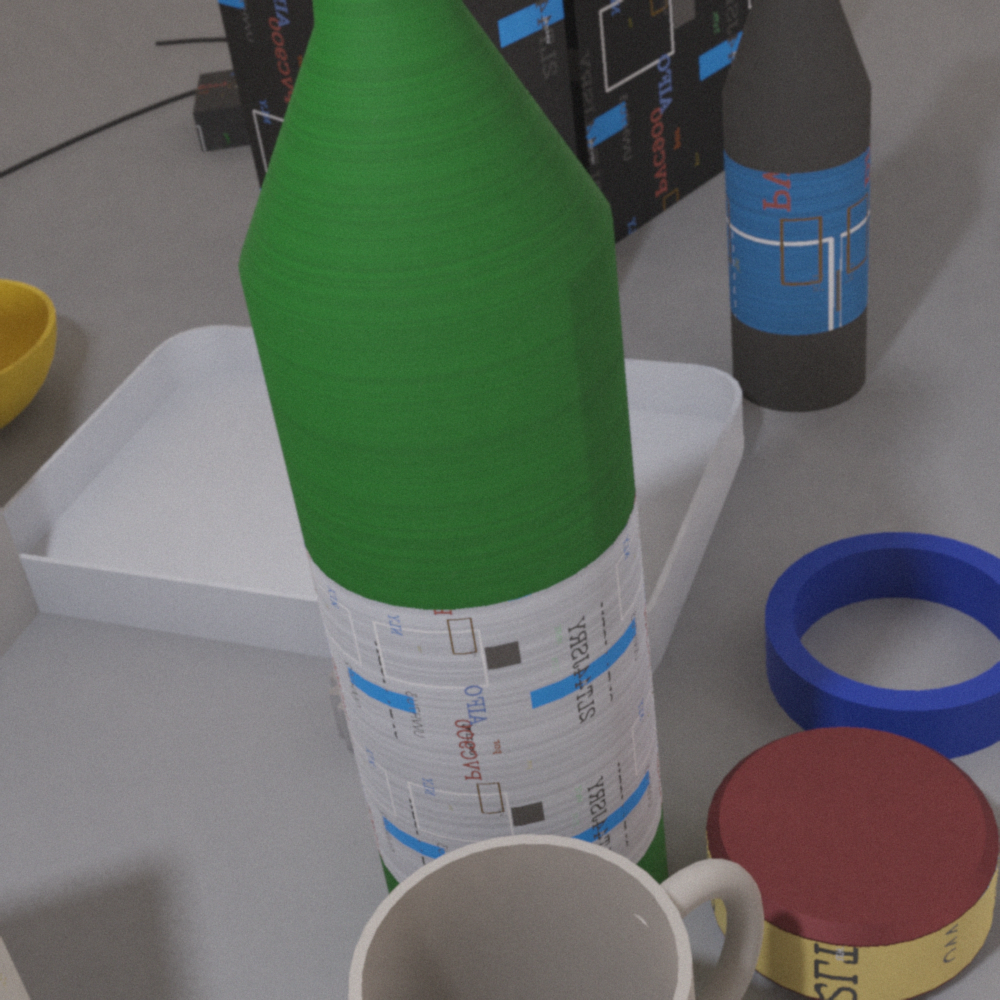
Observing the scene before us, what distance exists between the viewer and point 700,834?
519 millimetres

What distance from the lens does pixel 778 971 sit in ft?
1.511

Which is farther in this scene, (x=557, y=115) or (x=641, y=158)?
(x=641, y=158)

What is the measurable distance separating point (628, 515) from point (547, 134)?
10.1cm

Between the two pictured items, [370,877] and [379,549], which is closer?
[379,549]

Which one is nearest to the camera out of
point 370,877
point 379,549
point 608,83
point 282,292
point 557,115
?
point 282,292

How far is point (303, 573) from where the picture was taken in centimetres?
65.2

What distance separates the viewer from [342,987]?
487 mm

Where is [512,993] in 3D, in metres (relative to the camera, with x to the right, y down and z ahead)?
(0.003, 0.134, 0.433)

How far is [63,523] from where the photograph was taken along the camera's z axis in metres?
0.701

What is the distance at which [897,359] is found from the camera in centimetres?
73.3

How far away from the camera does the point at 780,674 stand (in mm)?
552

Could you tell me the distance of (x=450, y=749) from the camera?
412 millimetres

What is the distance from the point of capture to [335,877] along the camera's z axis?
523mm

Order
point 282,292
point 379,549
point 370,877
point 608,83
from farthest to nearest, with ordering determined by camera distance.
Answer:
point 608,83 → point 370,877 → point 379,549 → point 282,292

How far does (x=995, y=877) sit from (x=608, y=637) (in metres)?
0.145

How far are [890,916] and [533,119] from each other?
0.241 meters

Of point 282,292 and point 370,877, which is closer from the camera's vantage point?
point 282,292

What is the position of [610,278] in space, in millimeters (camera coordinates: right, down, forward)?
(25, -51, 366)

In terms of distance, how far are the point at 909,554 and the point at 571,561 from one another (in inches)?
9.55

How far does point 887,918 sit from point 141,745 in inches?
11.01

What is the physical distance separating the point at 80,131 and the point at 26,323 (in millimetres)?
323

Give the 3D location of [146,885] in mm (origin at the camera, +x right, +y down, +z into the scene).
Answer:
(-117, 128, 530)
